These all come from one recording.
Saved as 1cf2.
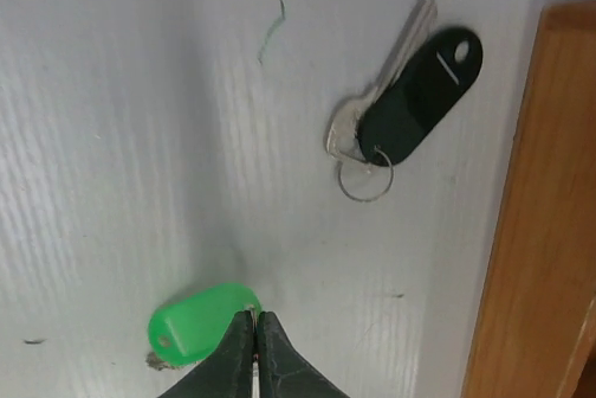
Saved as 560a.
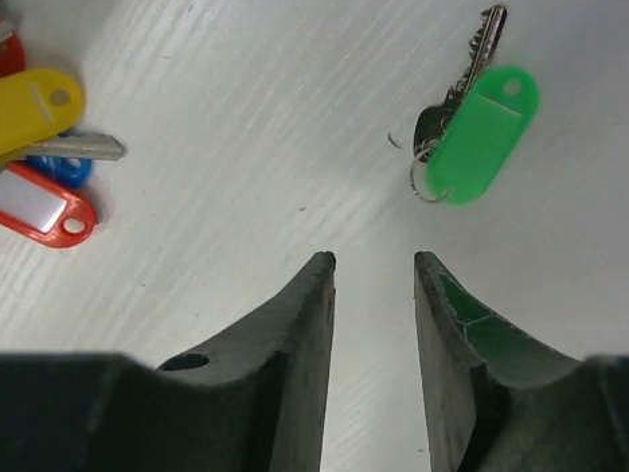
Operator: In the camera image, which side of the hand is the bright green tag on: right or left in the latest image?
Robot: right
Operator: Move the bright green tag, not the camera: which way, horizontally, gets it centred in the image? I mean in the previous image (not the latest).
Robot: right
